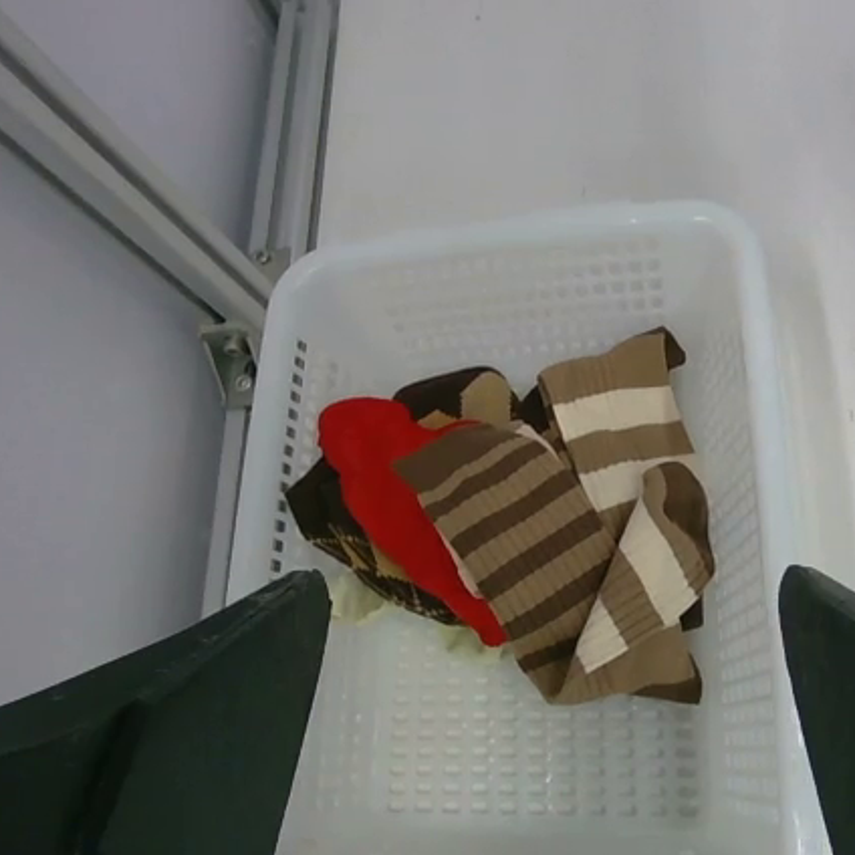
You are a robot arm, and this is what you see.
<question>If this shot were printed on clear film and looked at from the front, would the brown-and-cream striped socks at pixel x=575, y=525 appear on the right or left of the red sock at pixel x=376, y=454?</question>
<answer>Right</answer>
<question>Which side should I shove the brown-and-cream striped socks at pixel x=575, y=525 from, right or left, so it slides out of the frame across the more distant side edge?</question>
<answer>Right</answer>
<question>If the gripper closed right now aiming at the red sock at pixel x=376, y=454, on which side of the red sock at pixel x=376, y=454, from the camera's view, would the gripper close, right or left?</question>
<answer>Right</answer>
